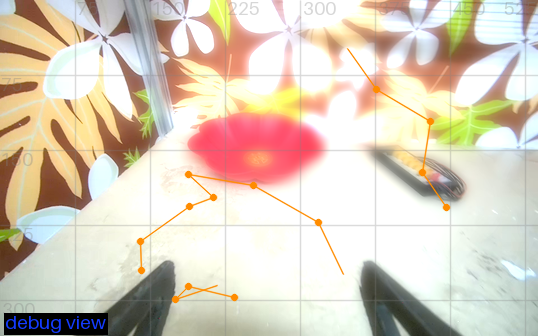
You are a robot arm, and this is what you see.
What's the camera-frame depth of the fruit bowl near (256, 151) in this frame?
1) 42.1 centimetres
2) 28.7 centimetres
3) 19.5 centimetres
1
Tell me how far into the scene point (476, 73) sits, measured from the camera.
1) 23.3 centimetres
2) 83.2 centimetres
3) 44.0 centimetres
3
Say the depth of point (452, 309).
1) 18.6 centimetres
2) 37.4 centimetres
1
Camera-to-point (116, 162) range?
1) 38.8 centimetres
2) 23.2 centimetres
1
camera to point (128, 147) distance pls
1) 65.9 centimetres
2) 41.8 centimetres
2
